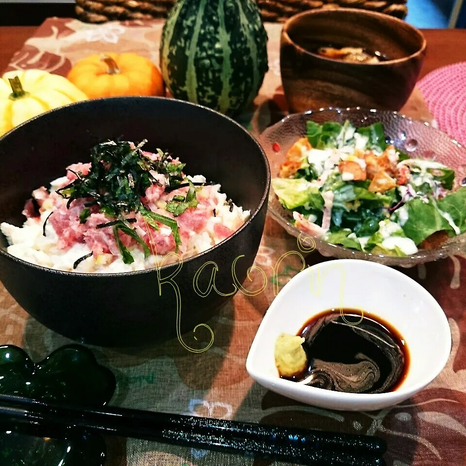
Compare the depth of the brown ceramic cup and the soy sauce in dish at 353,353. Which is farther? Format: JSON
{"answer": "brown ceramic cup"}
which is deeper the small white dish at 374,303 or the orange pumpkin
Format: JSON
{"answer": "orange pumpkin"}
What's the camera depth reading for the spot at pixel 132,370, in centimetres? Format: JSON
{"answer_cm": 35.0}
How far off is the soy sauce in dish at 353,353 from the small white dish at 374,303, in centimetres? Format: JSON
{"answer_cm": 3.4}
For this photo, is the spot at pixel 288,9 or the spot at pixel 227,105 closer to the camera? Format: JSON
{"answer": "spot at pixel 227,105"}
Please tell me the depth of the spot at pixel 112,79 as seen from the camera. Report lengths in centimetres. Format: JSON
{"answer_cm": 51.1}
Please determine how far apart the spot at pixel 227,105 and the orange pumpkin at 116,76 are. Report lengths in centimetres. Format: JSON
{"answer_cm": 9.1}
